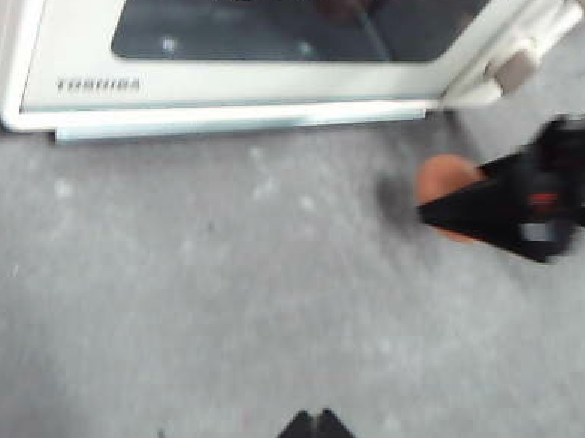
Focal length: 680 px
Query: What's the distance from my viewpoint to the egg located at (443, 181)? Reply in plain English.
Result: Seen from the camera, the egg located at (443, 181) lies at a depth of 0.450m.
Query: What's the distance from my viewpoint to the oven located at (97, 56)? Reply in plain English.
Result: Seen from the camera, the oven located at (97, 56) lies at a depth of 0.319m.
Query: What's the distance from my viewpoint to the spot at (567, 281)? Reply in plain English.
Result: Seen from the camera, the spot at (567, 281) lies at a depth of 0.518m.
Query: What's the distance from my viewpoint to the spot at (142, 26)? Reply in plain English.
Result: Seen from the camera, the spot at (142, 26) lies at a depth of 0.313m.
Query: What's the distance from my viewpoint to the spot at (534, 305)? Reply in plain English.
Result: Seen from the camera, the spot at (534, 305) lies at a depth of 0.486m.
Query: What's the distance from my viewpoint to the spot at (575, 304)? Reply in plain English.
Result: Seen from the camera, the spot at (575, 304) lies at a depth of 0.508m.
